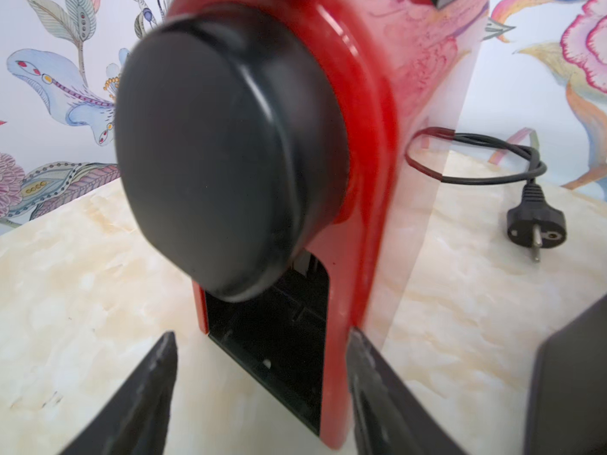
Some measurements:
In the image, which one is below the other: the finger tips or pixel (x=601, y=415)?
Pixel (x=601, y=415).
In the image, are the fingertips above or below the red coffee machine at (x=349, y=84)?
Below.
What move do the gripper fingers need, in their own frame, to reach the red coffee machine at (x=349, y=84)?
Right by 19 mm / up by 78 mm / forward by 6 mm.
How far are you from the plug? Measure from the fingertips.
Approx. 275 mm.
